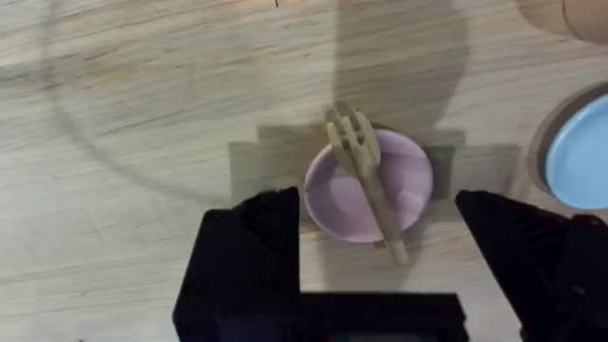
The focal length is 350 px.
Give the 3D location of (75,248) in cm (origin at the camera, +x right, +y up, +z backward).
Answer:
(-15.7, -5.2, -24.1)

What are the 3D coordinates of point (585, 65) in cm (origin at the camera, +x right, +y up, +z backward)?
(15.9, 6.1, -19.3)

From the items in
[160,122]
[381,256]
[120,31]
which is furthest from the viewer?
[381,256]

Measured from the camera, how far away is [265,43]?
0.603ft

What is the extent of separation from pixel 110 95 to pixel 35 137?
56mm

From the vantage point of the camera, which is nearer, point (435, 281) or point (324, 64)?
point (324, 64)

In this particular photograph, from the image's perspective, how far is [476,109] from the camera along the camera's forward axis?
8.00 inches

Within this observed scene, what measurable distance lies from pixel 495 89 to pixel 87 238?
10.90 inches

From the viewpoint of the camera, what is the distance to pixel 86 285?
0.842 feet

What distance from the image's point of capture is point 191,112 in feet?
0.655

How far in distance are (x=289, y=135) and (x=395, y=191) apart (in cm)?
7.6

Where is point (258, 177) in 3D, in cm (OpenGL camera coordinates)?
(-2.7, -0.2, -22.0)

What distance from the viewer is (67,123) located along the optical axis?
0.201m

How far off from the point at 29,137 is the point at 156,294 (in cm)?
13.7

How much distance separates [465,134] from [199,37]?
16.3 centimetres

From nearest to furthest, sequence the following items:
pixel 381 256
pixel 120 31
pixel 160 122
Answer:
pixel 120 31, pixel 160 122, pixel 381 256

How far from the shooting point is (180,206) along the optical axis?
0.228m

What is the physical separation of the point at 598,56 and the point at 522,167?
7.2 cm

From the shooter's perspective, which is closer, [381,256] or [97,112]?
[97,112]

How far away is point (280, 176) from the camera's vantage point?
220 millimetres

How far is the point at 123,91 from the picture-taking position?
19.3 cm

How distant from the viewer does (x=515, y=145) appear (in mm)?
214

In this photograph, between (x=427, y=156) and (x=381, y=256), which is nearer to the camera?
(x=427, y=156)
